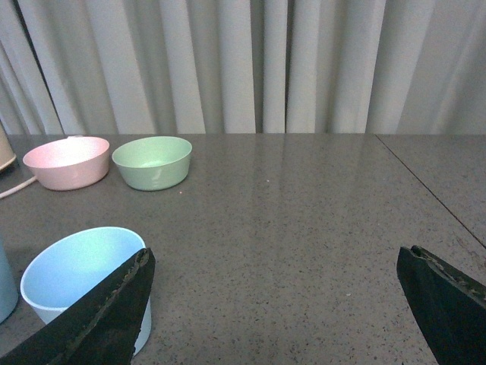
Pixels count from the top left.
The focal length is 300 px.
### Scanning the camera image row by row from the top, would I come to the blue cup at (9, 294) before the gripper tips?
No

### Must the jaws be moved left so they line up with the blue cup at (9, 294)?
Yes

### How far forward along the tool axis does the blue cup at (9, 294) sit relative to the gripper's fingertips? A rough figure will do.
Approximately 10 cm

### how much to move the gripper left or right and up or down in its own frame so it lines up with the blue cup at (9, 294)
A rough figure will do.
21 cm left, then 15 cm down

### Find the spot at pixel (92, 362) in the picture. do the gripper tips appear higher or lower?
Higher

